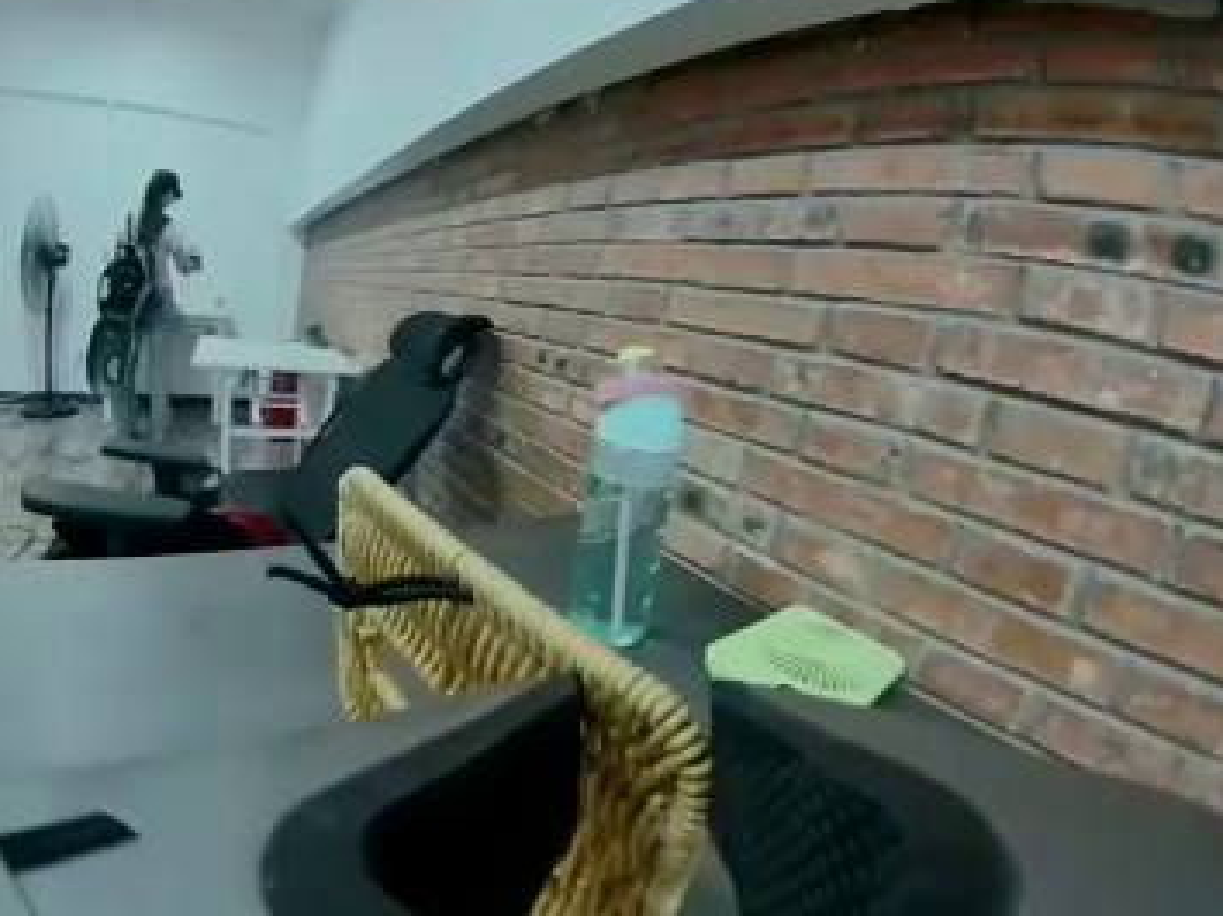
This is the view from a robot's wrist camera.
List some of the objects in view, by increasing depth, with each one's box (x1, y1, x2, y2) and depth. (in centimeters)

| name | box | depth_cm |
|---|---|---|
| teal water bottle | [570, 346, 684, 646] | 43.5 |
| green plastic tray | [705, 605, 905, 705] | 46.2 |
| white desk | [193, 335, 359, 474] | 151.2 |

